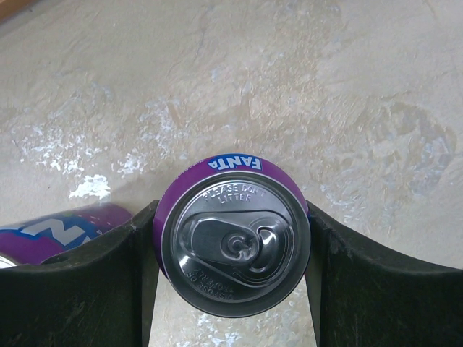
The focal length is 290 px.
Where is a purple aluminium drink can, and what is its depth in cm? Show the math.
Position in the image: (232, 227)
Edges: (231, 154), (231, 316)
Size in pixels = 316 - 154 = 162 px
True size ≈ 6.3 cm
Distance from the camera = focal length * true size / size in pixels = 290 * 6.3 / 162 = 11.3 cm
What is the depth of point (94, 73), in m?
0.225
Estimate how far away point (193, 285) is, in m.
0.105
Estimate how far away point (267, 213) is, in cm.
10.7
